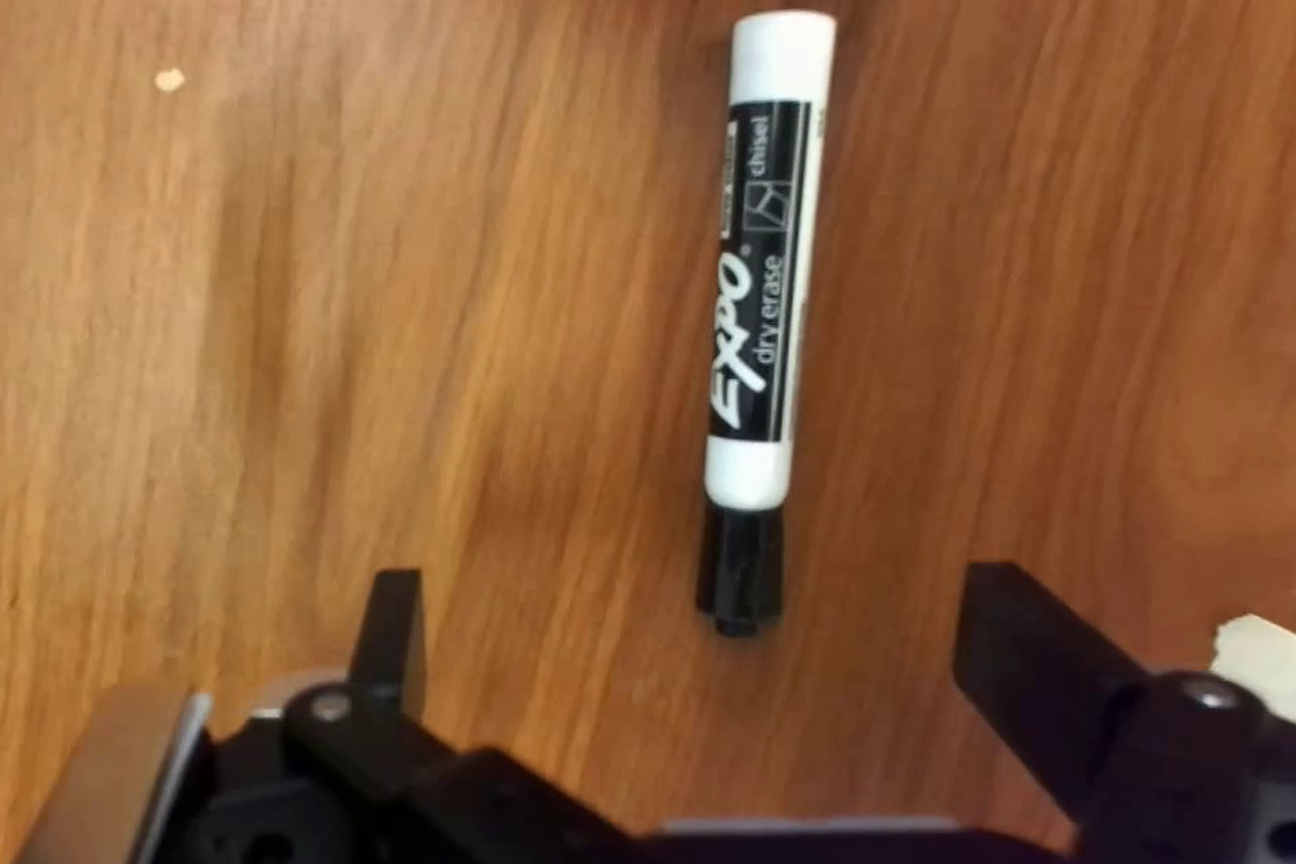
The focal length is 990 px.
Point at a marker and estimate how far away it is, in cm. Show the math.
Location: (761, 311)
Opposite edges: (713, 319), (805, 327)
Size in pixels = sqrt((805 - 713)^2 + (327 - 319)^2) = 92 px
Actual size: about 1.8 cm
Depth = focal length * actual size / size in pixels = 990 * 1.8 / 92 = 19.4 cm
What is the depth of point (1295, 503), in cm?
20.7
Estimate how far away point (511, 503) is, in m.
0.211
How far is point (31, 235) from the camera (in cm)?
20.3
